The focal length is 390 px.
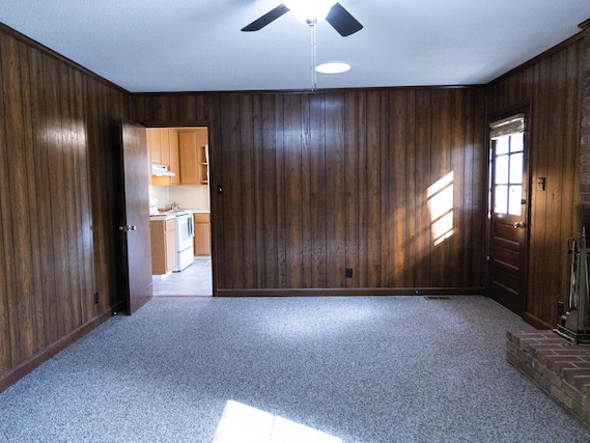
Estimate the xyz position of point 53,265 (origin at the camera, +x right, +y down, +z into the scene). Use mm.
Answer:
(-1990, 359, 3202)

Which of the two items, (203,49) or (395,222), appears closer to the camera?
(203,49)

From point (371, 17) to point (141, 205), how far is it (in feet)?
10.6

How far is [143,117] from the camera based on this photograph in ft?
15.7

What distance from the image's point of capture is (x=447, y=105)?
15.3 ft

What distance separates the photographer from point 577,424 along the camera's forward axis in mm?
2201

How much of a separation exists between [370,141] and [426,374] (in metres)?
2.78

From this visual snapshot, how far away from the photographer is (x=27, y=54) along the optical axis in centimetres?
295

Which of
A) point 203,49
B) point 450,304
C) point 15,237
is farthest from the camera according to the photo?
point 450,304

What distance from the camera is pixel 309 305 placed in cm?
449

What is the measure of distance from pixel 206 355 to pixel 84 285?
148cm

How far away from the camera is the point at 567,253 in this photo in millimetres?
3217

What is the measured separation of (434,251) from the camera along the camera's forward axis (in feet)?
15.7

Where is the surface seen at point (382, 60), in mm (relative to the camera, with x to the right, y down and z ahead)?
(805, -1488, 3653)

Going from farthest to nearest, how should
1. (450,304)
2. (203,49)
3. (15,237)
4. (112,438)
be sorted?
(450,304) > (203,49) > (15,237) > (112,438)

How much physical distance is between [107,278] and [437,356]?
130 inches

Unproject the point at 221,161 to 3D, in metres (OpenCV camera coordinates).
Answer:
(-0.90, -0.73, 4.77)

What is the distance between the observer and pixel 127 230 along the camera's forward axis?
4.14 metres

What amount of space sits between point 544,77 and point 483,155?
1236 millimetres

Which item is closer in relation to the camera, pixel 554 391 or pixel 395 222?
pixel 554 391

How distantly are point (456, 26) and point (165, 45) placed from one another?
2245 mm

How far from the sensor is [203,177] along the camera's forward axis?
297 inches

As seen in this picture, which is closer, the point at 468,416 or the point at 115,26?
the point at 468,416
